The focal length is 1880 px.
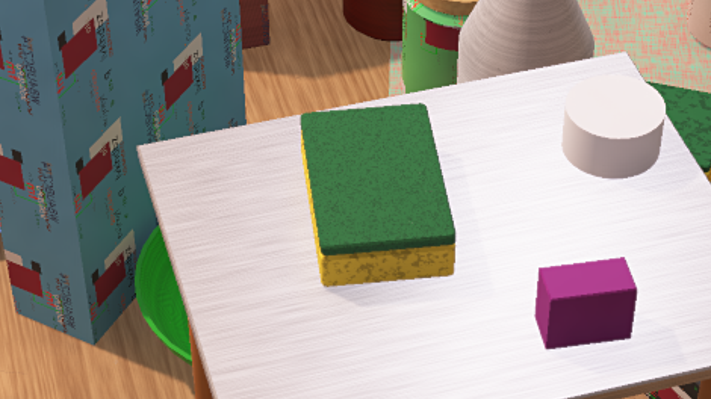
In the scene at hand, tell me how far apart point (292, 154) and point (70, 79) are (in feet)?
0.632

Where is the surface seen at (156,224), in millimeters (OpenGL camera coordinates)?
(-124, -16, -1170)

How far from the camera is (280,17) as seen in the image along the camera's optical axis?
1.389 m

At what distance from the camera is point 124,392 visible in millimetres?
1121

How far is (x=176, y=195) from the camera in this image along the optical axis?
2.816ft

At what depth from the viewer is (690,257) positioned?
828mm

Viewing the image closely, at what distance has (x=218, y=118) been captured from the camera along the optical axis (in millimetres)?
1201

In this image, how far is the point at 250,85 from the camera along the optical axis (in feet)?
4.367

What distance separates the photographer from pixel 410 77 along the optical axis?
4.239 ft

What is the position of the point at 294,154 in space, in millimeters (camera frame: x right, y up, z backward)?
(-29, 21, -879)

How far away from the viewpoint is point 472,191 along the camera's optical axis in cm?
86.0
